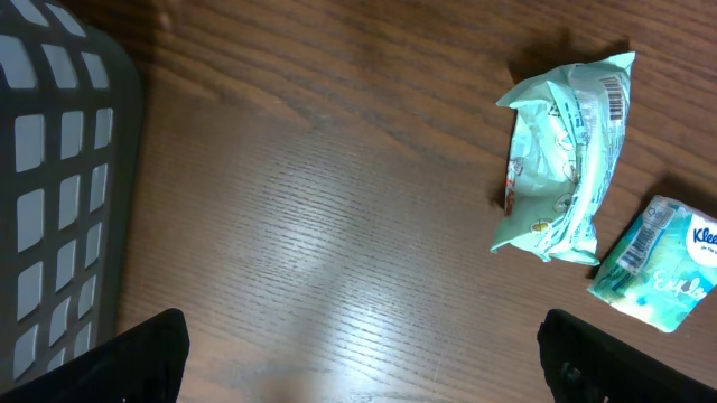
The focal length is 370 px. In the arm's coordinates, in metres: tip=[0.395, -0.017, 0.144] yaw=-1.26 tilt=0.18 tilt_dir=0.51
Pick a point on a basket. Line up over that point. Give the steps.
Basket: pixel (57, 168)
Where the gripper would land: (368, 190)
Gap right in the picture ≈ -0.138 m
Gap up in the picture ≈ 0.029 m
Picture right, in the arm's axes = (cos(yaw), sin(yaw)) = (cos(-1.26), sin(-1.26)) = (0.306, -0.952)
Picture up, in the arm's axes = (-sin(yaw), cos(yaw)) = (0.952, 0.306)
Move = gap right * picture right + gap up * picture up = -0.138 * (0.306, -0.952) + 0.029 * (0.952, 0.306) = (-0.015, 0.140) m
Target = tip + move = (0.395, -0.017) + (-0.015, 0.140) = (0.380, 0.123) m
Length of the move = sqrt((-0.015)^2 + 0.140^2) = 0.141 m
Already lined up (within 0.02 m)? 0.141 >= 0.02, so no
